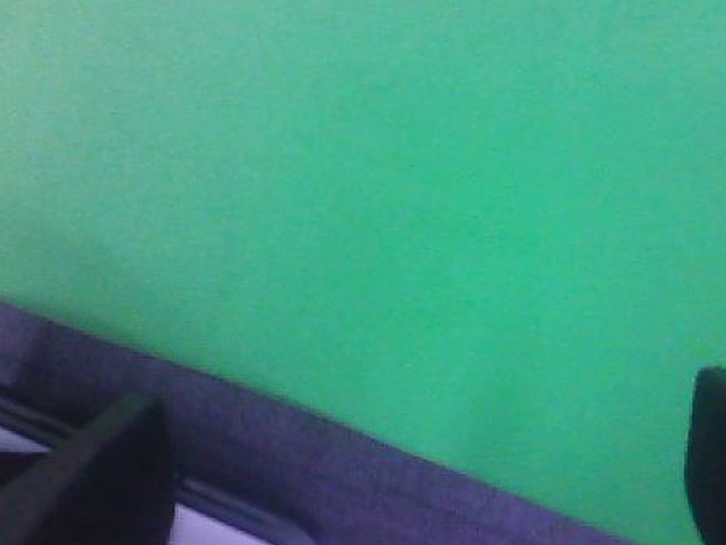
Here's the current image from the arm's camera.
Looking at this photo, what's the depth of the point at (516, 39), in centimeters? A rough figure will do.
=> 33cm
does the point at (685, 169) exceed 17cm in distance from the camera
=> Yes
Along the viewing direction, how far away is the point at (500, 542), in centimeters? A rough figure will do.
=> 93cm
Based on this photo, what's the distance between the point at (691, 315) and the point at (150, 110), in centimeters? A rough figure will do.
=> 23cm
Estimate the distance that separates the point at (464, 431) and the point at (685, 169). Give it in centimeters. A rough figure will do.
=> 14cm
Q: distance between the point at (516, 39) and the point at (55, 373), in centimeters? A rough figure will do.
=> 77cm
